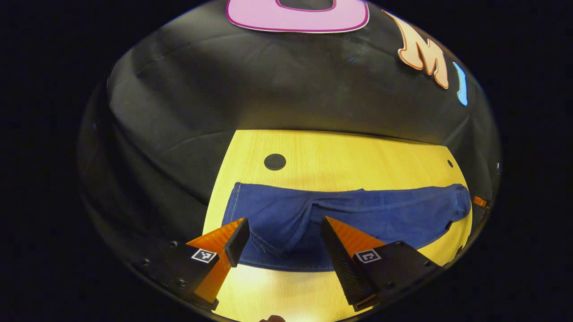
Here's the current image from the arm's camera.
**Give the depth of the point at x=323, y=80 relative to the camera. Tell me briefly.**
Estimated at 25.0cm.

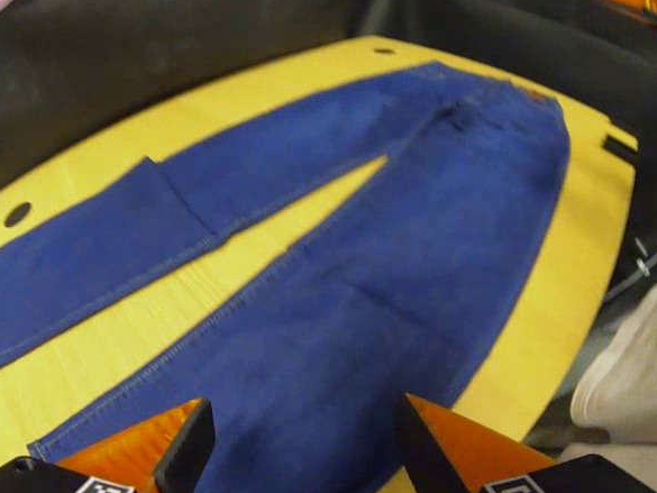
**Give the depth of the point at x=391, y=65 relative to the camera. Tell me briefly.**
Estimated at 67.6cm.

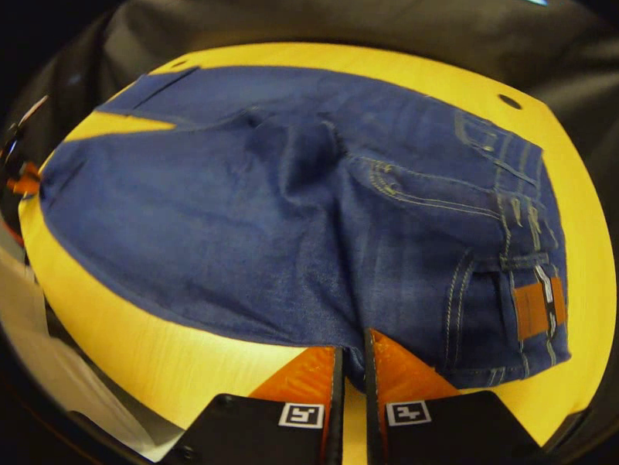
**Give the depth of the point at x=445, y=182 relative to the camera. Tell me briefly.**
Estimated at 17.9cm.

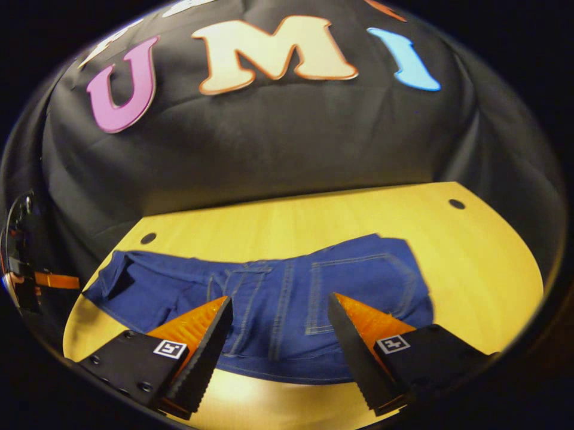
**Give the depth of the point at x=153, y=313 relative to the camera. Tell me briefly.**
Estimated at 22.2cm.

